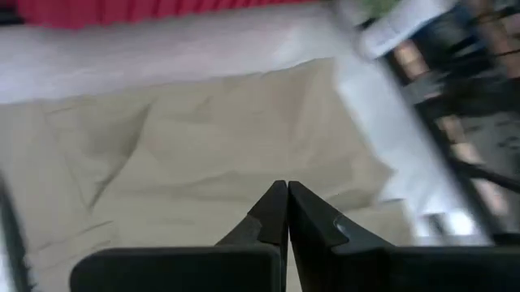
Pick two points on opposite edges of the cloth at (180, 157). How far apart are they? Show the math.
Actual span ≈ 49.4 cm
Opposite edges: (14, 204), (345, 111)
Span in the image = √((345 - 14)² + (204 - 111)²) = 344 px
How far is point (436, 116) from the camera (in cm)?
66.8
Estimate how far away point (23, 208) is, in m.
0.232
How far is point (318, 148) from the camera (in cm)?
45.1
